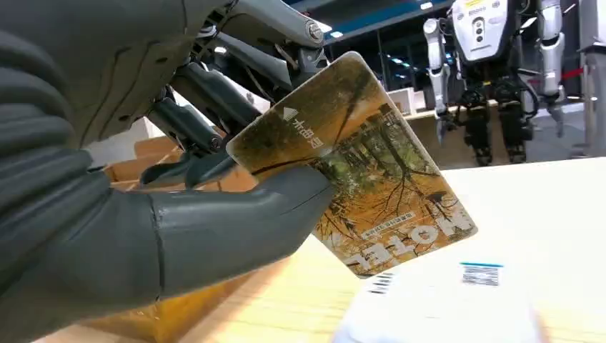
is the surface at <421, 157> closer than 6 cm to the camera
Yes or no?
No
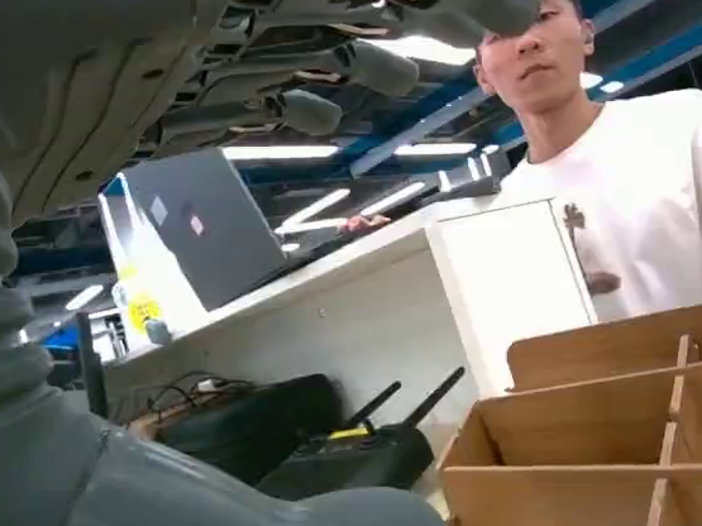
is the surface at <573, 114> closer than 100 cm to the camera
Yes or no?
Yes
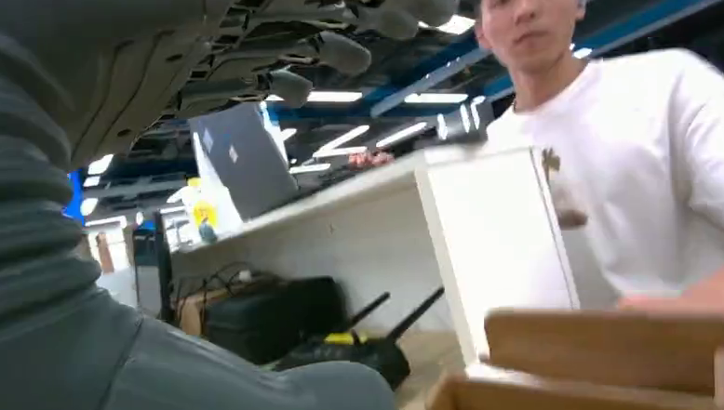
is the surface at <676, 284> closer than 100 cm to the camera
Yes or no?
Yes
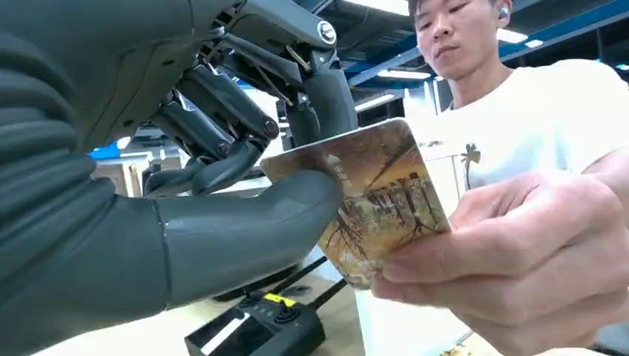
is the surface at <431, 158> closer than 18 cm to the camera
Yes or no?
No
